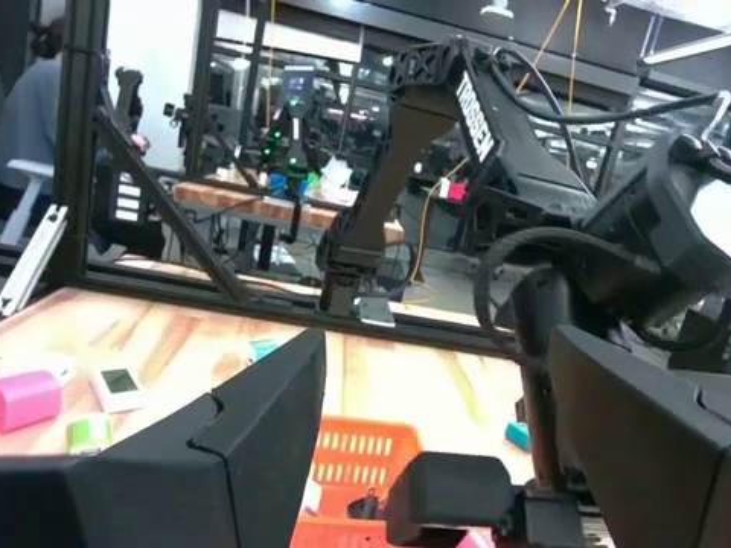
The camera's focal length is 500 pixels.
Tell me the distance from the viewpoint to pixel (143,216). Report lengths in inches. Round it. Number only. 67
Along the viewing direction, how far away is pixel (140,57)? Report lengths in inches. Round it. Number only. 127
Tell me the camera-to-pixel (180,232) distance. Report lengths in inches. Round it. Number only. 27
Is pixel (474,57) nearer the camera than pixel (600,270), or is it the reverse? pixel (600,270)
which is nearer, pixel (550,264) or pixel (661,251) pixel (661,251)
